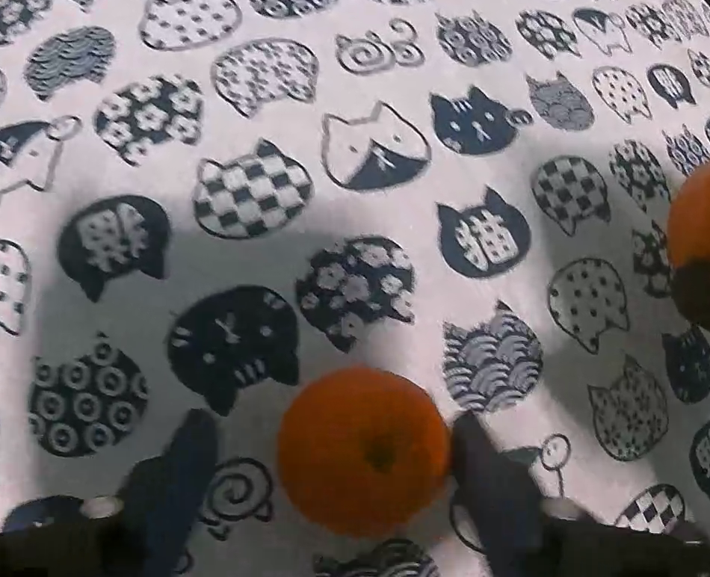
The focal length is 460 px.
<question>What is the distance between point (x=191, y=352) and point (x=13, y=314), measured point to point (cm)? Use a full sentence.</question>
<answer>In the real scene, point (x=191, y=352) and point (x=13, y=314) are separated by 6.2 centimetres, point to point.</answer>
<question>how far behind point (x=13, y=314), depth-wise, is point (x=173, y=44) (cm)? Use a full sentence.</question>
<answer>Behind point (x=13, y=314), at a greater camera distance, sits point (x=173, y=44), by 3.7 centimetres.</answer>
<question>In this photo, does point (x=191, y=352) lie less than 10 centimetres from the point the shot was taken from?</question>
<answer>Nope.</answer>
